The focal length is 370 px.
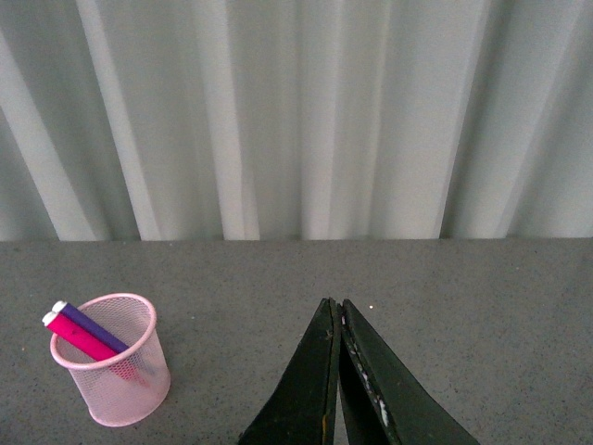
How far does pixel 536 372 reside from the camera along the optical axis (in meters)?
0.408

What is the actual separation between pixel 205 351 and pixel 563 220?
0.628 meters

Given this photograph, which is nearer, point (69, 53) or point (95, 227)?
point (69, 53)

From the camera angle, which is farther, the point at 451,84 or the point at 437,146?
the point at 437,146

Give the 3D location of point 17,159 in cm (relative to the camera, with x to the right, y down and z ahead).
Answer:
(-45.7, -11.0, 59.7)

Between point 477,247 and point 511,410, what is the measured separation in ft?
0.992

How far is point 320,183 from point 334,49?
7.78 inches

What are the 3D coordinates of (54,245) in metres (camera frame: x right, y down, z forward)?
(-0.418, 0.031, 0.631)

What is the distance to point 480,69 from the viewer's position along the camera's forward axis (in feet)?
1.695

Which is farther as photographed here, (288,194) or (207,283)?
(288,194)

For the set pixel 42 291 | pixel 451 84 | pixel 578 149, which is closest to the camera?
pixel 451 84

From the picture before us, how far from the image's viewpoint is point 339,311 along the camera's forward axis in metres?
0.091

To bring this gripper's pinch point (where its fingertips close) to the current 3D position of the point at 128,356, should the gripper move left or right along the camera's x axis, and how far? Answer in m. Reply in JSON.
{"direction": "left", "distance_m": 0.150}

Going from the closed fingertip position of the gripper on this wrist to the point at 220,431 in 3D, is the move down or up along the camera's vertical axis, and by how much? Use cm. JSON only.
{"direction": "down", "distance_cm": 17.6}

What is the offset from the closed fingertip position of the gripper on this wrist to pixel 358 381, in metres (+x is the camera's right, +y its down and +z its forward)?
(0.004, 0.008, -0.028)

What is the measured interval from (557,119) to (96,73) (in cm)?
66.8

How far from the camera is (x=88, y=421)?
1.190ft

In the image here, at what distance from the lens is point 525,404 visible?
0.376 metres

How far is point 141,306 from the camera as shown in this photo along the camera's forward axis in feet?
1.200

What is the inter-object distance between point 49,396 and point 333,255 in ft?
1.344

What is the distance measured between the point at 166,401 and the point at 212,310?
0.452 feet

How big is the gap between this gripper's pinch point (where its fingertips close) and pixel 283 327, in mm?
385

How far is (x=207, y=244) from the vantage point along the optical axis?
0.631m

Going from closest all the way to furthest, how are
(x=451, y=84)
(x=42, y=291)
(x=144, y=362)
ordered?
(x=144, y=362), (x=451, y=84), (x=42, y=291)

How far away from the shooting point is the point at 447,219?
0.663 m

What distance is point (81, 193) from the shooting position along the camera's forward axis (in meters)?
0.599

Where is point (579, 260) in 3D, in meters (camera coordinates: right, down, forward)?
(0.454, 0.053, 0.586)
